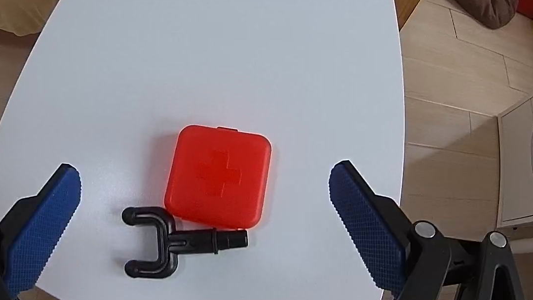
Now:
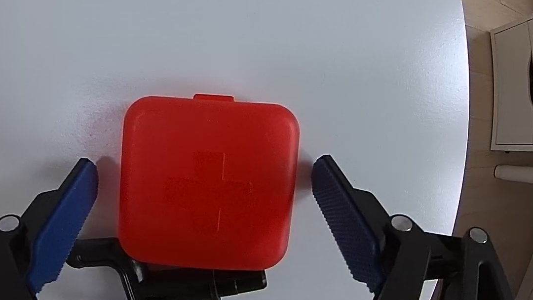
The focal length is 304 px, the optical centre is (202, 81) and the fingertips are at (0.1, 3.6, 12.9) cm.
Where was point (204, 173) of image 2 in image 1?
[216, 162]
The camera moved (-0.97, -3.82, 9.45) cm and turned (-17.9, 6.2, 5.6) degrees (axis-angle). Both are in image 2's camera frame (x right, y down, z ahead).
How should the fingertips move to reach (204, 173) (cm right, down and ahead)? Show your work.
In image 1: (216, 162)
Lens distortion: small
Corrected for the turn = (216, 162) rotated by (17.9, -6.2, -5.6) degrees = (186, 65)
Shift in y = 65 - 173 = -108 px
Pixels from centre = 65 - 81 = -16 px
Depth = (focal length * move down - pixels from centre * move ahead) / shift = (304 * (-3.82) - (-16) * 9.45) / (-108) = (-1161.28 - (-151.2)) / (-108) = -1010.08 / (-108) = 9.4 cm
Right of the camera = (x - centre x) * depth / focal length = (204 - 202) * 9.4 / 304 = 0.1 cm
Down from the camera = (y - centre y) * depth / focal length = (173 - 81) * 9.4 / 304 = 2.8 cm
Offset = (right, down, depth) - fingertips = (0.1, 2.8, 9.4) - (0.1, 3.6, 12.9) = (0.0, -0.8, -3.5) cm
Would closing now pinch that exact spot? maybe
